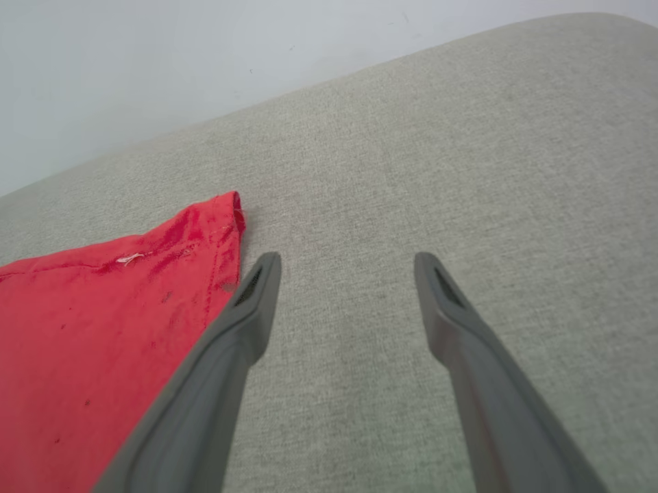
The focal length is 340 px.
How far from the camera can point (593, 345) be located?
0.397 feet

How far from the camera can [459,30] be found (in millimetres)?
464

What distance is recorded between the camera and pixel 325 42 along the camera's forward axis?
0.473 metres

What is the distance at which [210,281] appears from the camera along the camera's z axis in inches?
7.26

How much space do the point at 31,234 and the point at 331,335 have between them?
30.5cm

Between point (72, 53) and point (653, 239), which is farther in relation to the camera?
point (72, 53)

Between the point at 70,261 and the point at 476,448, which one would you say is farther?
the point at 70,261

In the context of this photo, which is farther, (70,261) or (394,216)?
(70,261)

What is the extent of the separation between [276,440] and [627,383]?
0.133 m

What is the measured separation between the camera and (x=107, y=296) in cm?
20.5

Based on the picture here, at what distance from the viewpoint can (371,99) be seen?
0.880 ft

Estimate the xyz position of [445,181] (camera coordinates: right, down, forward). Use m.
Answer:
(0.066, -0.037, 0.188)

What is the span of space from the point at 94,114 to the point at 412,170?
57.0cm

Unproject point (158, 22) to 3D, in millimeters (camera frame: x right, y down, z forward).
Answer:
(-230, -303, 446)

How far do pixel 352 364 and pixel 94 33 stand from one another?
568 mm

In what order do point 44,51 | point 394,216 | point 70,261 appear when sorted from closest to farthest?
1. point 394,216
2. point 70,261
3. point 44,51

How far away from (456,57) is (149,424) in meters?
0.329

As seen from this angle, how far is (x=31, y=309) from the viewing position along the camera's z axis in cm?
22.1

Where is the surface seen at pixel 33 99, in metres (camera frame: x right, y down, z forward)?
(-0.462, -0.230, 0.517)

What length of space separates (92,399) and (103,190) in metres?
0.210

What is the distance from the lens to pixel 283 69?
49.9cm

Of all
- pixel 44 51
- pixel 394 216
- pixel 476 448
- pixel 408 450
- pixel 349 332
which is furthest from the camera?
pixel 44 51

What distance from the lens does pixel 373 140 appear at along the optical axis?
22.9 centimetres
